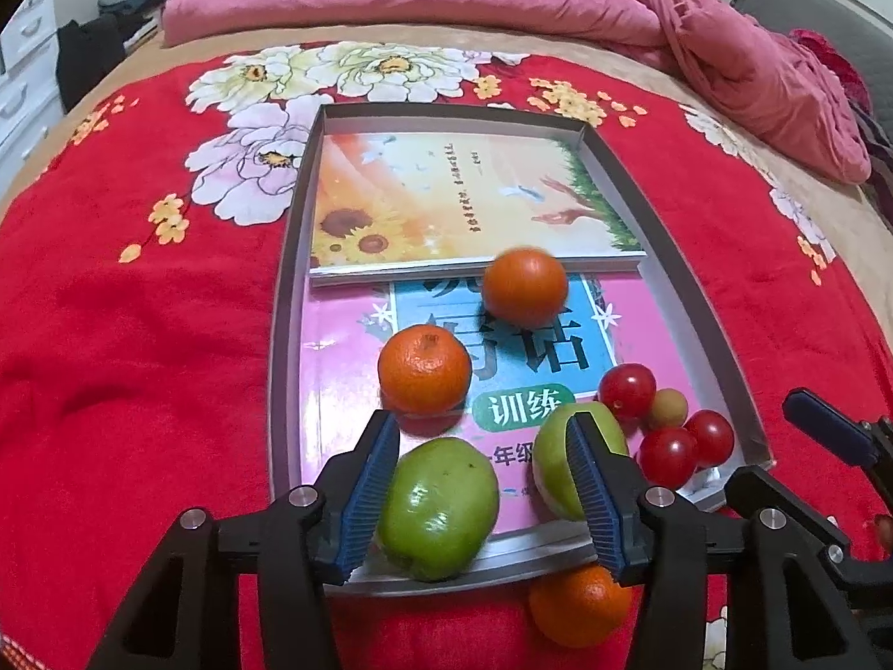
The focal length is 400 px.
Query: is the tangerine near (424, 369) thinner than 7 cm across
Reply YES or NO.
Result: YES
